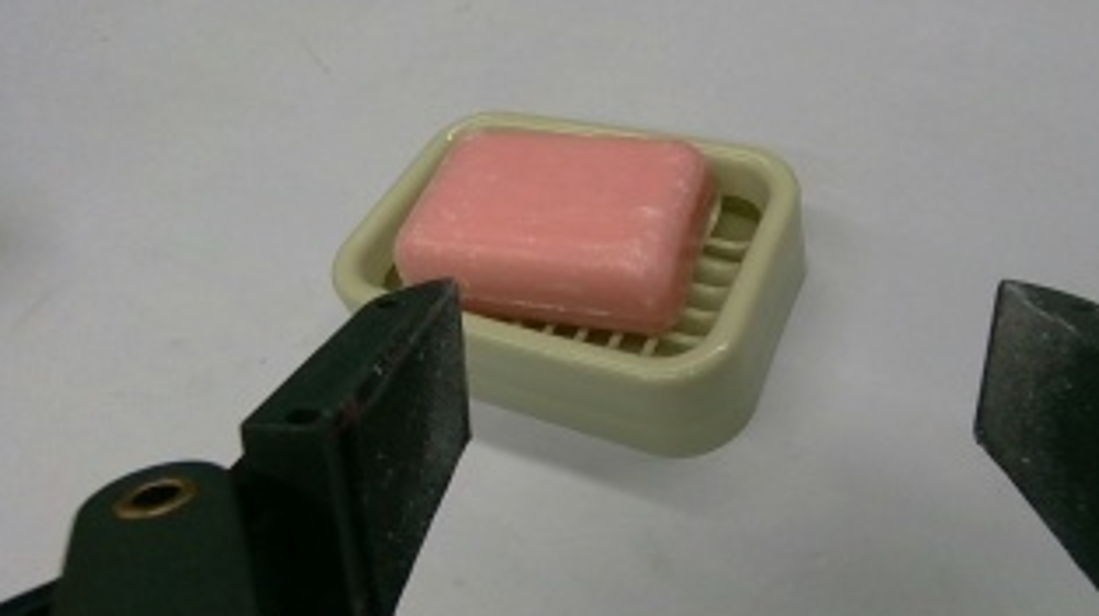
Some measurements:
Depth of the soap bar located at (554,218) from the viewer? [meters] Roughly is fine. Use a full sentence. In camera coordinates, the soap bar located at (554,218) has a depth of 0.19 meters.
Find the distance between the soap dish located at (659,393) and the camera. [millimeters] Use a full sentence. The soap dish located at (659,393) appears at a camera distance of 179 millimeters.
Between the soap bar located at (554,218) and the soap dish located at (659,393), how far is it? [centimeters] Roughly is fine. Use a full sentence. The soap dish located at (659,393) and the soap bar located at (554,218) sit about 5 centimeters from each other.
